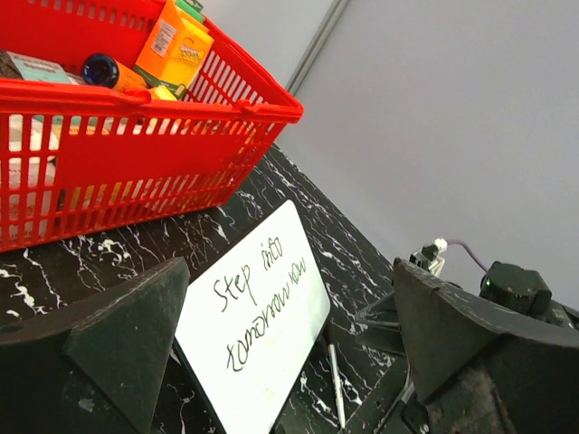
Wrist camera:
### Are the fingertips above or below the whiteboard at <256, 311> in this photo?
above

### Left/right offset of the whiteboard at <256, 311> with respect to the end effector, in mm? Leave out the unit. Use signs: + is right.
-39

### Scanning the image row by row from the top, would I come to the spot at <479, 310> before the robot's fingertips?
no

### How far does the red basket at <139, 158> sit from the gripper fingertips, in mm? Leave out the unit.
330

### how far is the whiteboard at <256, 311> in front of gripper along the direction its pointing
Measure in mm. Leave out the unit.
105

